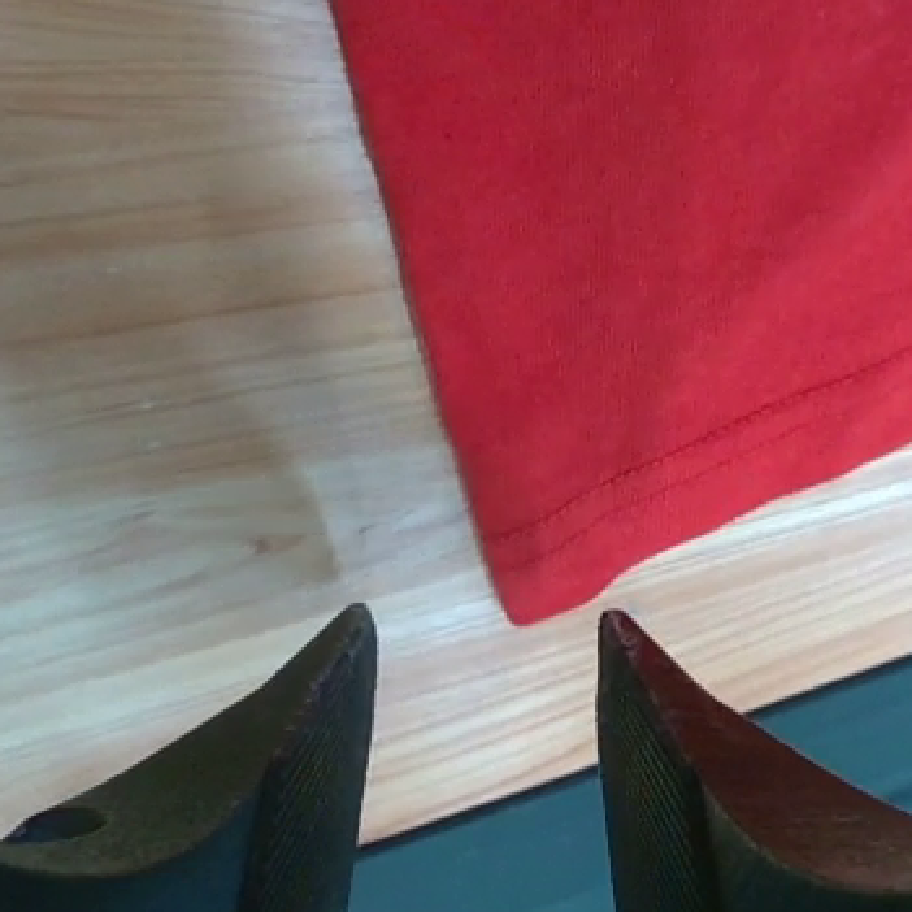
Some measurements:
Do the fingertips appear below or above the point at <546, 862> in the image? above
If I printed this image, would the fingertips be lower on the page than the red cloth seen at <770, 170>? yes
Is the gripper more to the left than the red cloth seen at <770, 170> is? yes
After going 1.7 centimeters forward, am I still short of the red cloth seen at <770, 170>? yes
